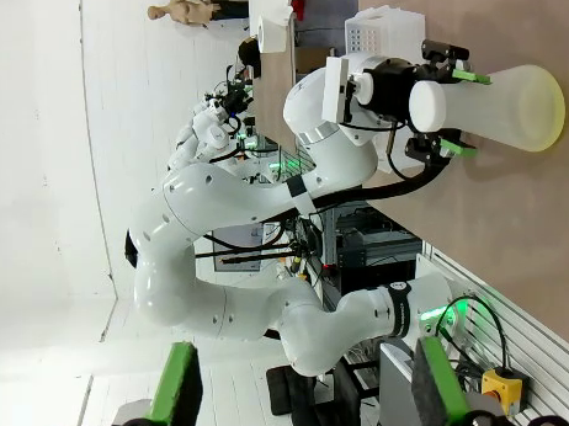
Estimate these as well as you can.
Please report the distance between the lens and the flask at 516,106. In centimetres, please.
45
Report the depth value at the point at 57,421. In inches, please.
137
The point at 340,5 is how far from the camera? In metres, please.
3.51
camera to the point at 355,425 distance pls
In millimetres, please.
2489
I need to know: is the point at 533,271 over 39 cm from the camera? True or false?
True
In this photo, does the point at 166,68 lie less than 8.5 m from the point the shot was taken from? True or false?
True
